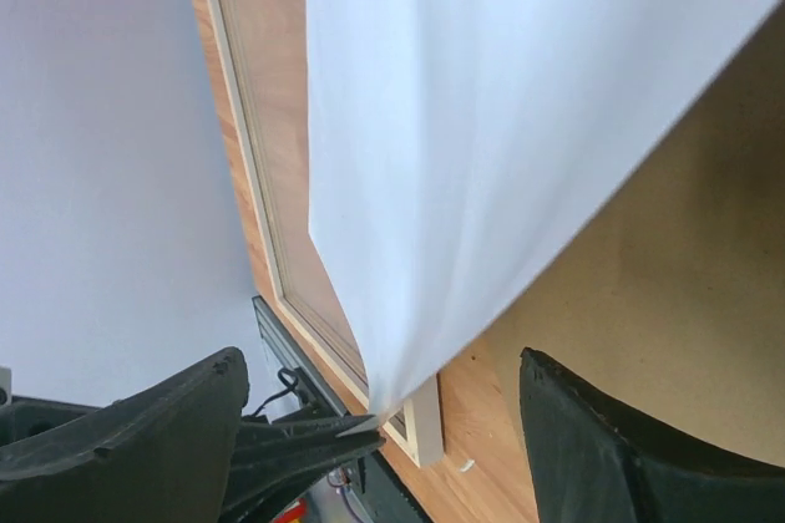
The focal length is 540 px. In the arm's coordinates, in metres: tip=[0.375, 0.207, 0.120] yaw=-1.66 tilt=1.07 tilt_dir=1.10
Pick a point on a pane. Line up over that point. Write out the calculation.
Pane: at (262, 24)
Where the gripper would land: (629, 269)
Error right in the picture ≈ -0.390 m
Error up in the picture ≈ 0.058 m
Picture right, in the arm's axes = (cos(yaw), sin(yaw)) = (cos(-1.66), sin(-1.66)) = (-0.089, -0.996)
Picture up, in the arm's axes = (-sin(yaw), cos(yaw)) = (0.996, -0.089)
Move = error right × picture right + error up × picture up = -0.390 × (-0.089, -0.996) + 0.058 × (0.996, -0.089) = (0.092, 0.383) m
Goal = tip + move = (0.375, 0.207) + (0.092, 0.383) = (0.467, 0.590) m
Distance to move = √(0.092² + 0.383²) = 0.394 m
Lined up before moving (within 0.02 m)? 0.394 ≥ 0.02, so no
